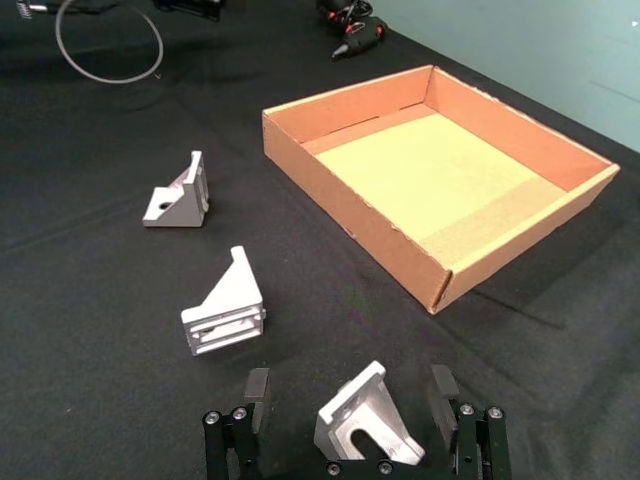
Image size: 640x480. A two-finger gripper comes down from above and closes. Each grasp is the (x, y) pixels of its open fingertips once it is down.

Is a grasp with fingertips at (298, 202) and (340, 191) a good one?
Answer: Yes

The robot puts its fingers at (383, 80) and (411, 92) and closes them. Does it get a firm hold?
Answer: No

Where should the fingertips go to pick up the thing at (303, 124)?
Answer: [[510, 224], [549, 257]]

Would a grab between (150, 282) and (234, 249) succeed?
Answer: No

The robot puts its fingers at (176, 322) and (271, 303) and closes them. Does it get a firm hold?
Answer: Yes

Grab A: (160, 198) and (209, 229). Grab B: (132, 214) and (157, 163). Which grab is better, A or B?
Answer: A

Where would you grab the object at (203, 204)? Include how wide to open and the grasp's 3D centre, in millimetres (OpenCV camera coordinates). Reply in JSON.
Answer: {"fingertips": [[171, 239], [207, 170]], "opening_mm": 73, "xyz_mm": [-89, -27, 275]}

